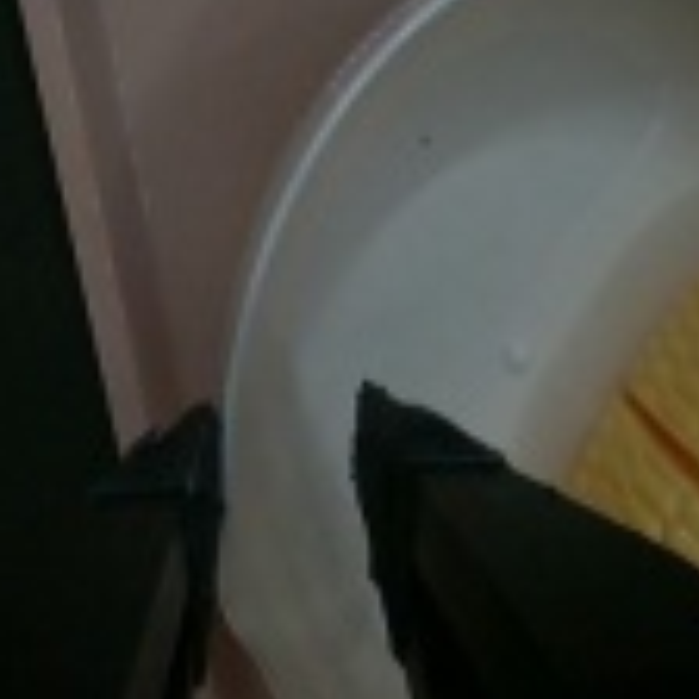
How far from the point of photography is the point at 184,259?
6.79 inches

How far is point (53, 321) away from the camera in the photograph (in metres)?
0.175

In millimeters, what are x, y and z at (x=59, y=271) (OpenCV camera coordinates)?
(-53, -11, 174)

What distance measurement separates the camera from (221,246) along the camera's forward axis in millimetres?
173

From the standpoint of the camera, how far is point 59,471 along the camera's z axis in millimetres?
178

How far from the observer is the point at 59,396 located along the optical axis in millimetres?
177

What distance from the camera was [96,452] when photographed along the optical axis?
0.178 meters

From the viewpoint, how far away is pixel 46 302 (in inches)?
6.87

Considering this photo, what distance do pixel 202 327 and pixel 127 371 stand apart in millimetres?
15

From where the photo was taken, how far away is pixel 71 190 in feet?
0.535

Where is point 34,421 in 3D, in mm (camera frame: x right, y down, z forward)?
(-58, 10, 176)

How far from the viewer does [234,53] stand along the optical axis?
0.169m

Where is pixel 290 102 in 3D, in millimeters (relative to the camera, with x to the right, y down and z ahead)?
(-11, -32, 171)
